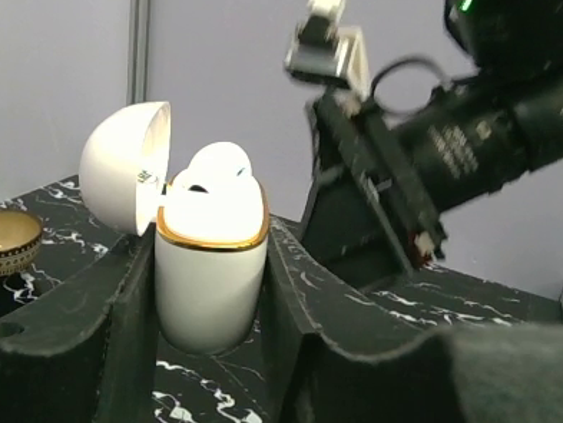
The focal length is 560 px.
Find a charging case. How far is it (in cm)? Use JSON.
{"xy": [211, 233], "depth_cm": 10.4}
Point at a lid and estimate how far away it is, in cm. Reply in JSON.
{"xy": [125, 152], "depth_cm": 11.4}
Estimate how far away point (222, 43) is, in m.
0.93
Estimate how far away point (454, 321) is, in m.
0.64
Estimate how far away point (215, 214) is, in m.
0.11
